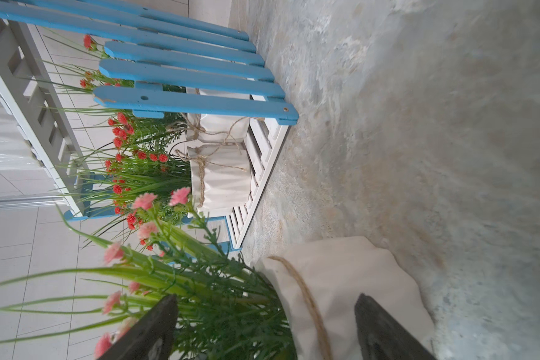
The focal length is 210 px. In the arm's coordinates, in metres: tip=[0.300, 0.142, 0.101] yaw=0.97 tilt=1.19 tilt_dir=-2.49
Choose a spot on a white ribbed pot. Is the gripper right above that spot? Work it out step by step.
White ribbed pot: at (226, 173)
Spot straight below the gripper: (389, 265)
Gap right in the image ≈ -0.202 m
Gap up in the image ≈ 0.033 m
Image right, in the arm's axes = (cos(yaw), sin(yaw)) = (cos(0.97), sin(0.97)) = (0.565, 0.825)
Image up, in the arm's axes = (-sin(yaw), cos(yaw)) = (-0.825, 0.565)
Move = gap right × image right + gap up × image up = -0.202 × (0.565, 0.825) + 0.033 × (-0.825, 0.565) = (-0.141, -0.148) m
New position = tip + move = (0.300, 0.142) + (-0.141, -0.148) = (0.159, -0.006) m
Distance to move = √((-0.141)² + (-0.148)²) = 0.204 m
Lined up (within 0.02 m)? 0.204 ≥ 0.02, so no
